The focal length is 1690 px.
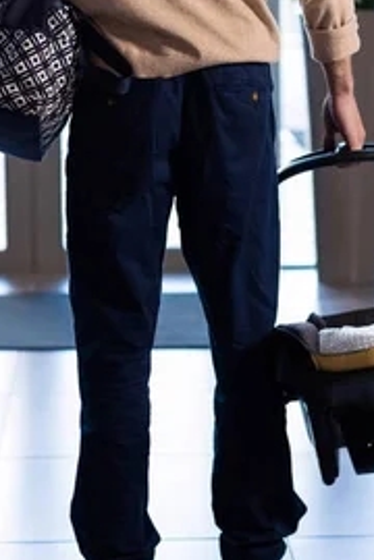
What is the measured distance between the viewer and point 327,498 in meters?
3.52

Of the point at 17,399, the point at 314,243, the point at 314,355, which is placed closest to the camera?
the point at 314,355

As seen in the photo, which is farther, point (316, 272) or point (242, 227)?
point (316, 272)

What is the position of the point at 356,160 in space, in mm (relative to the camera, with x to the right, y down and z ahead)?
(267, -188, 2650)

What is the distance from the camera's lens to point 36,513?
11.2 ft

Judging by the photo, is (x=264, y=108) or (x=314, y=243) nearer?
(x=264, y=108)

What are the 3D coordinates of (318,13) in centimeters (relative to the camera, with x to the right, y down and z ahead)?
(21, -43, 268)

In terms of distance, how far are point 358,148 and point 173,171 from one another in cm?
30

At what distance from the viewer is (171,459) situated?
3788mm

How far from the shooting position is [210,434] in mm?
3973

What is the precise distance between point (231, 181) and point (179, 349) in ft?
7.48

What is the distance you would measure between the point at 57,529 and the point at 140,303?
823mm

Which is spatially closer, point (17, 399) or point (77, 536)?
point (77, 536)

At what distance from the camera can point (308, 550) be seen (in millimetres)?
3209

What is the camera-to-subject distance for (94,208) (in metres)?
2.64

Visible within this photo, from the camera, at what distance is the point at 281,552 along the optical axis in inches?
114

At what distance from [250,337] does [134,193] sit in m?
0.30

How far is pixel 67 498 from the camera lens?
3.51 m

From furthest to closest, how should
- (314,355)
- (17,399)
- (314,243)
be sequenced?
(314,243) → (17,399) → (314,355)

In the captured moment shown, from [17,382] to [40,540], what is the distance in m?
1.25

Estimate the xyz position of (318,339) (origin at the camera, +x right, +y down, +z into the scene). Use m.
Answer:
(0.20, 0.09, 2.55)

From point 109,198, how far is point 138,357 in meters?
0.26

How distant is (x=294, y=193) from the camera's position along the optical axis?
6.14m
